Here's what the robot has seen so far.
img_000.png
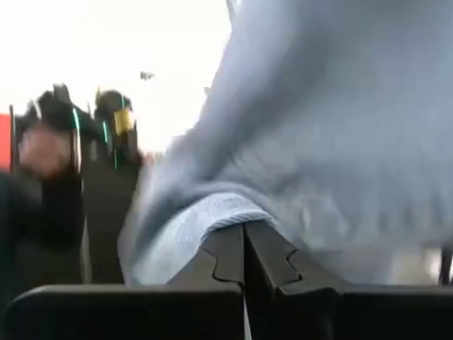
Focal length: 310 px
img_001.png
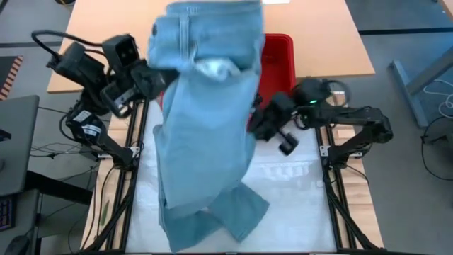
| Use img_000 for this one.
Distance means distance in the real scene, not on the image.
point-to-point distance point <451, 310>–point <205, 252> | 47 mm |
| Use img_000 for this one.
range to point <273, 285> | 62 mm |
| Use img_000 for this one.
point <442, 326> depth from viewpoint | 36 mm |
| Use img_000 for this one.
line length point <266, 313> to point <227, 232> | 23 mm |
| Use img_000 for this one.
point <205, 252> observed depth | 71 mm |
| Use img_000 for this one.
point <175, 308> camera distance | 34 mm |
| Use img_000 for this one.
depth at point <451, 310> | 35 mm |
